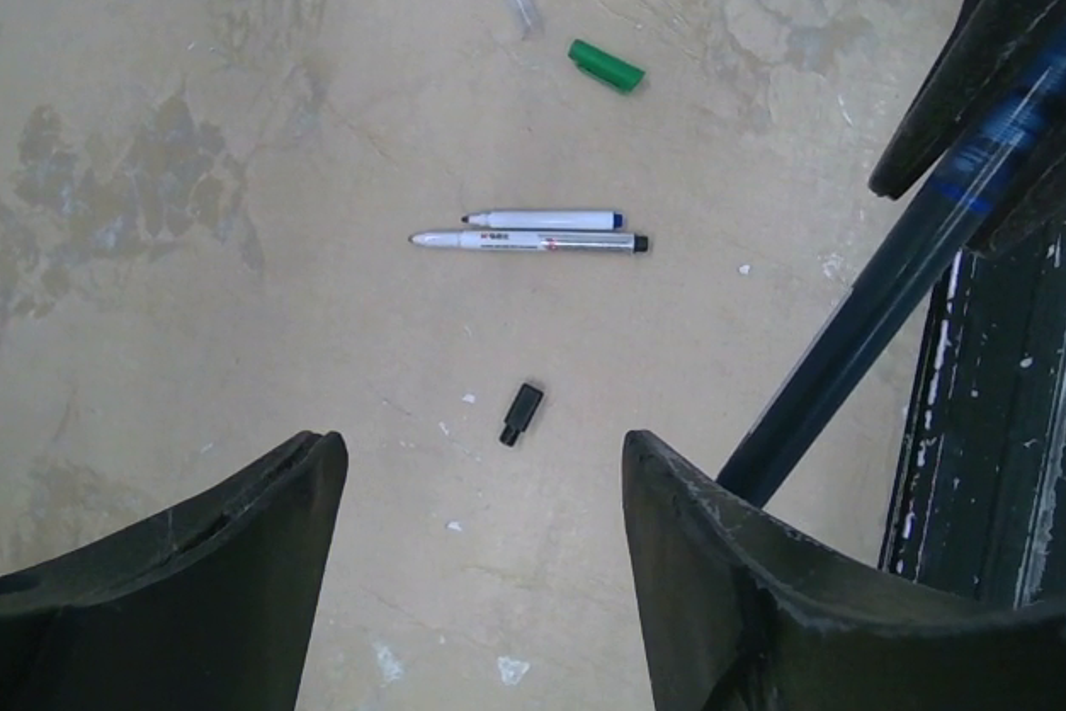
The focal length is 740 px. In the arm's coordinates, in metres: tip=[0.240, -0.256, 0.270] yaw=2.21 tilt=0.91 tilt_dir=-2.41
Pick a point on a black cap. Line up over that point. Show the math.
Black cap: at (529, 397)
Spot straight below the gripper: (556, 398)
Gap right in the picture ≈ -0.014 m
Gap up in the picture ≈ 0.002 m
Picture right, in the arm's axes = (cos(yaw), sin(yaw)) = (cos(2.21), sin(2.21)) = (-0.597, 0.803)
Picture up, in the arm's axes = (-sin(yaw), cos(yaw)) = (-0.803, -0.597)
Move = gap right * picture right + gap up * picture up = -0.014 * (-0.597, 0.803) + 0.002 * (-0.803, -0.597) = (0.007, -0.012) m
Goal = tip + move = (0.240, -0.256) + (0.007, -0.012) = (0.247, -0.268) m
Length of the move = sqrt(0.007^2 + (-0.012)^2) = 0.014 m
Lined up before moving (within 0.02 m)? 0.014 < 0.02, so yes
